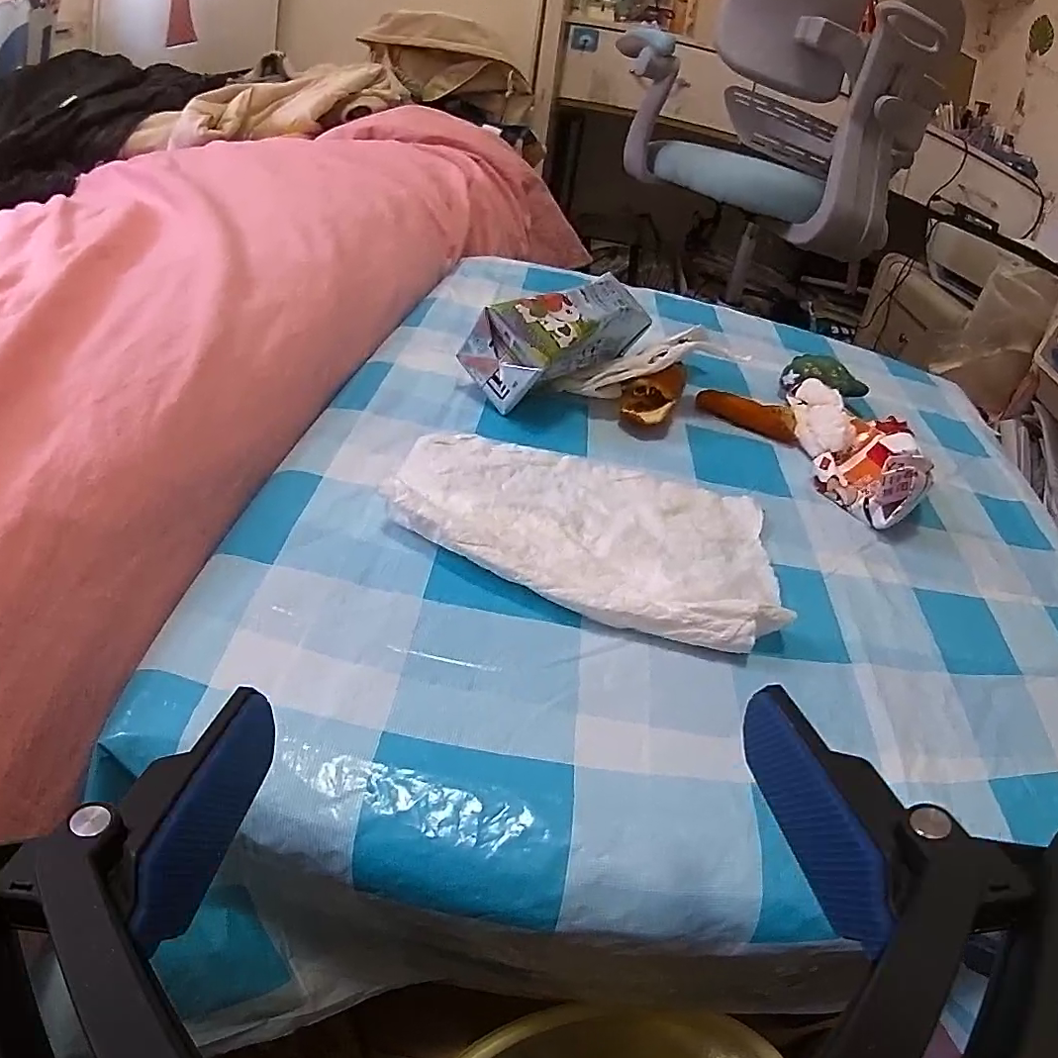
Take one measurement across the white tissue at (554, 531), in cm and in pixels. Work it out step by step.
Real span ≈ 17.0 cm
Edge pixels: (383, 491), (777, 585)
Span in pixels = √((777 − 383)² + (585 − 491)²) = 405 px
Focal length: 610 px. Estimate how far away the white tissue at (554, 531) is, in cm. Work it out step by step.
Distance = focal length × real span ÷ span in pixels = 610 × 17.0 ÷ 405 = 25.6 cm
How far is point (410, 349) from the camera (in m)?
0.36
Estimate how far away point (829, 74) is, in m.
0.57
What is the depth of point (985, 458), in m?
0.38
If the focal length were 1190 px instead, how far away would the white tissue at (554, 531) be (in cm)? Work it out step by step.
Distance = focal length × real span ÷ span in pixels = 1190 × 17.0 ÷ 405 = 50.0 cm
